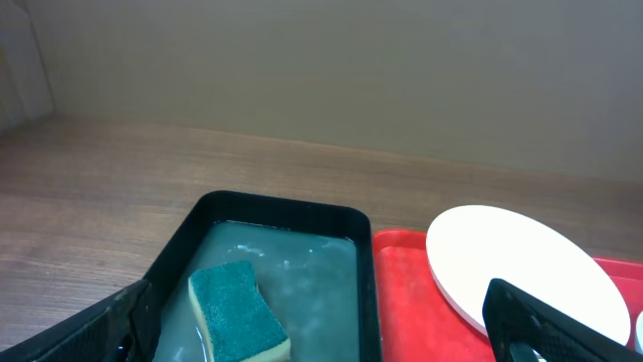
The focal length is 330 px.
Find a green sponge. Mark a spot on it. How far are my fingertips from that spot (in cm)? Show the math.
Where the fingertips would meet: pixel (318, 297), depth ≈ 9.5 cm
Green sponge: pixel (244, 333), depth ≈ 23.5 cm
Ahead = object depth - fingertip depth = 23.5 - 9.5 = 14.0 cm
Right of the fingertips ≈ -5.5 cm
Down from the fingertips ≈ 7.6 cm
Total distance = √(ahead² + right² + down²) = √(14.0² + (-5.5)² + 7.6²) = 16.9 cm
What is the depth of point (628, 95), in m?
0.550
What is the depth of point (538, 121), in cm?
58.5
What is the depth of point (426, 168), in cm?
58.5
